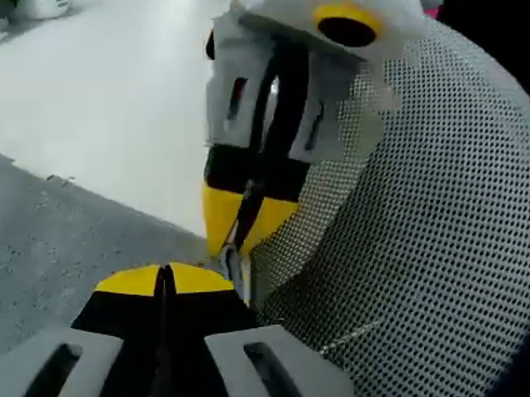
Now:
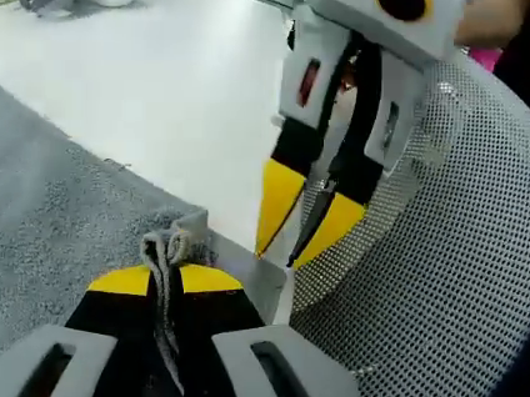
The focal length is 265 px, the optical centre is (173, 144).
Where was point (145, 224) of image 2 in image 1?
[93, 234]
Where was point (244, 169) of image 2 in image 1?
[186, 161]
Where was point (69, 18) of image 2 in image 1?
[6, 39]
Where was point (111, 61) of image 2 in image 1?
[49, 77]
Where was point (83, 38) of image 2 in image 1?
[21, 57]
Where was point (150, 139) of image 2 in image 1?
[90, 148]
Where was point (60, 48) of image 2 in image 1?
[0, 72]
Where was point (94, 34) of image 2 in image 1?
[31, 51]
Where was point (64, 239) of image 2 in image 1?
[22, 259]
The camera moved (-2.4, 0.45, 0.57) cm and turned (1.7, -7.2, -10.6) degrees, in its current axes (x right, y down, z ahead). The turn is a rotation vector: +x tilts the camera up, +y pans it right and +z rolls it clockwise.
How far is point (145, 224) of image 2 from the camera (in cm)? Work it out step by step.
Match in image 1: (93, 234)
Lens distortion: too large to triangulate
Depth ≈ 14.1 cm
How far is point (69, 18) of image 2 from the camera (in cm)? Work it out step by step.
Match in image 1: (6, 39)
Lens distortion: too large to triangulate
Depth ≈ 45.4 cm
